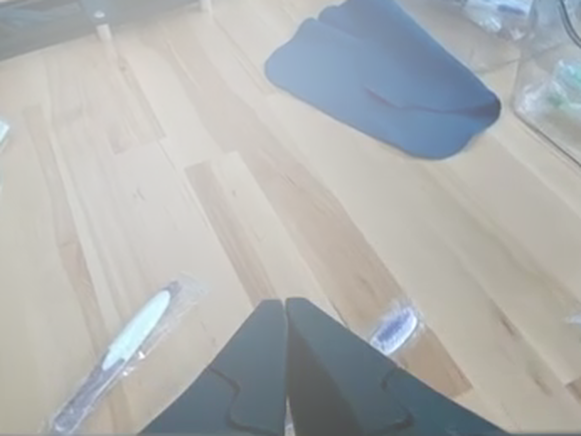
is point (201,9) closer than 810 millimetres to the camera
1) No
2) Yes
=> 2
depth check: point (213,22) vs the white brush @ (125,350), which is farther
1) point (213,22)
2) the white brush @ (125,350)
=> 1
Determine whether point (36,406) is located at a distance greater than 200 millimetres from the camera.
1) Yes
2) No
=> 1
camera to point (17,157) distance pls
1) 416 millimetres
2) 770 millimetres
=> 1
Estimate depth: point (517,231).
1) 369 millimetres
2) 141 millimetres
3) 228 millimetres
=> 1
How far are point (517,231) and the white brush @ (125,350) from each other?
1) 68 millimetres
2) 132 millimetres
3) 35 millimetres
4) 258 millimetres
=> 4
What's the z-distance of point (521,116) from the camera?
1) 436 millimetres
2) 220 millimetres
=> 1
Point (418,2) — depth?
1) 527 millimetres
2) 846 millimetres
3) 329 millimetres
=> 1
